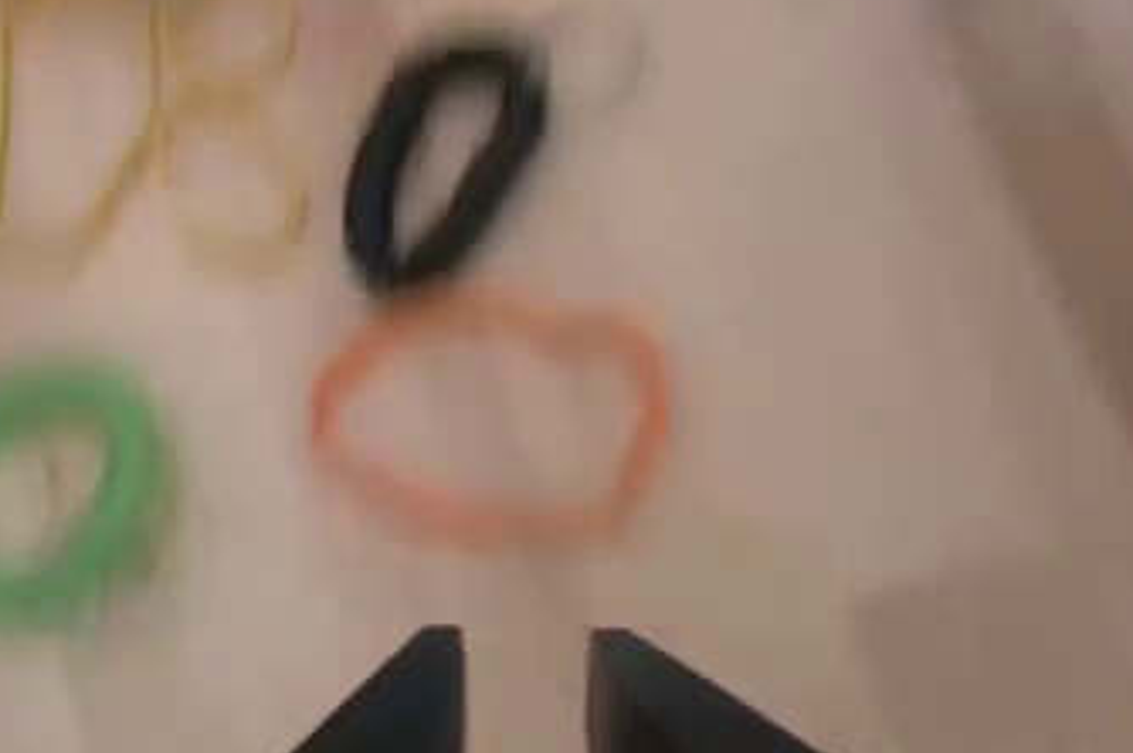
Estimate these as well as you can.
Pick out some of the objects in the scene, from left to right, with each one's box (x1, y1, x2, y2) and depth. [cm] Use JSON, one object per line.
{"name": "orange rubber band", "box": [309, 292, 672, 549], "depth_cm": 21.3}
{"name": "black hair tie", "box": [346, 41, 550, 295], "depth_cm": 21.7}

